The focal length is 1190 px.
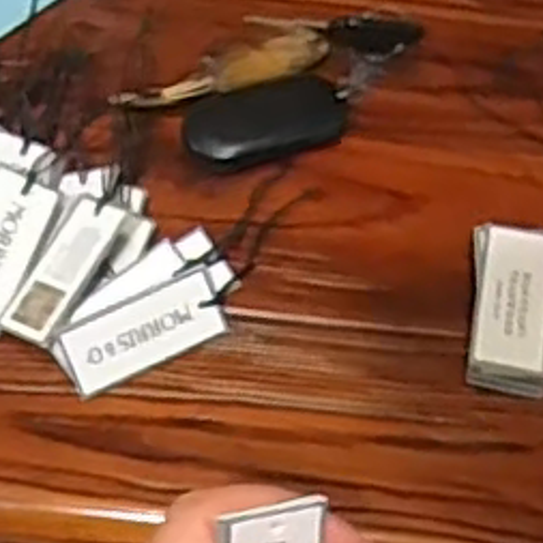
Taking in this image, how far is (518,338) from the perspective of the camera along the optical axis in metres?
0.409

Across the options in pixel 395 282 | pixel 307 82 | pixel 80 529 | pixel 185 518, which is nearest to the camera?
pixel 185 518

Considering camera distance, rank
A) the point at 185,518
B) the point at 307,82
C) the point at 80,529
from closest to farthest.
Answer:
the point at 185,518
the point at 80,529
the point at 307,82

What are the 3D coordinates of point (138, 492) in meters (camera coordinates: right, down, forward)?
(-0.045, 0.075, 0.399)

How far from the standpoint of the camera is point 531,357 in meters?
0.406

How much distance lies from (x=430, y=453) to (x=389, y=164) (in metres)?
0.126

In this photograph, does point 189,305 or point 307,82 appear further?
point 307,82

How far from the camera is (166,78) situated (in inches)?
20.13

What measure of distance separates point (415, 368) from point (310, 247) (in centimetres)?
6.2

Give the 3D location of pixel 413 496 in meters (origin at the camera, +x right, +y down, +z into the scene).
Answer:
(0.047, 0.075, 0.395)

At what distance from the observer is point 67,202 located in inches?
17.18

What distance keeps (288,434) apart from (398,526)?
4.9 cm

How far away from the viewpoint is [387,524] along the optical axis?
0.393m

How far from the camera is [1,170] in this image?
0.437 m

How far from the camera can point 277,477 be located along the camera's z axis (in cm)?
40.1

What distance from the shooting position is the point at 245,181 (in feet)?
1.529

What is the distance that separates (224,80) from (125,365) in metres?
0.134

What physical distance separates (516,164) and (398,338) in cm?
9.6

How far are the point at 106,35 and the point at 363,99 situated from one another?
0.115m

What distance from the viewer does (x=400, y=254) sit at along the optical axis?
1.478ft

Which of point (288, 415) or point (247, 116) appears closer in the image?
point (288, 415)

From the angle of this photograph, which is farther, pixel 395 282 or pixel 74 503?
pixel 395 282

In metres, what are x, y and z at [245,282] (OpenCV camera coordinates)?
(-0.010, 0.004, 0.438)
